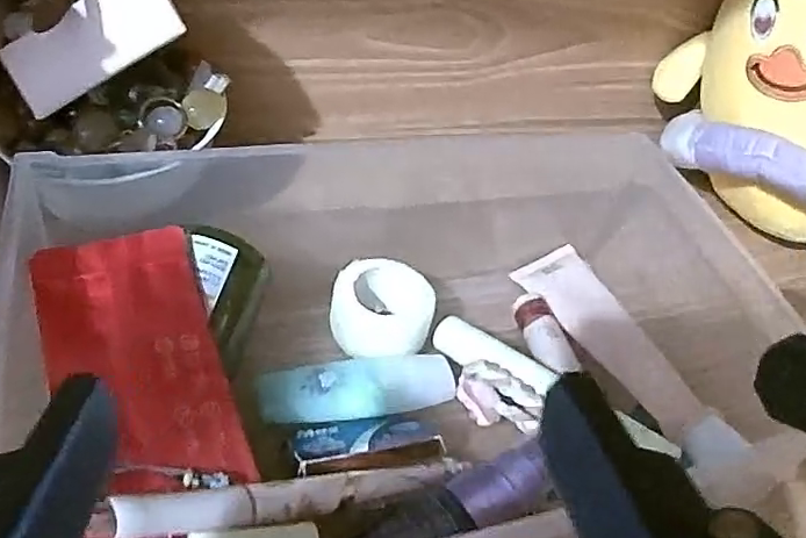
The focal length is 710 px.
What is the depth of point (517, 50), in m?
0.401
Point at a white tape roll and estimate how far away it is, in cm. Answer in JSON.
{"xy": [398, 331], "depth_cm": 26.1}
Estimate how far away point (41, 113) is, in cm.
27.2
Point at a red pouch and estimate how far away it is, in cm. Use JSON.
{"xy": [121, 310], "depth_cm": 21.6}
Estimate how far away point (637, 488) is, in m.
0.081
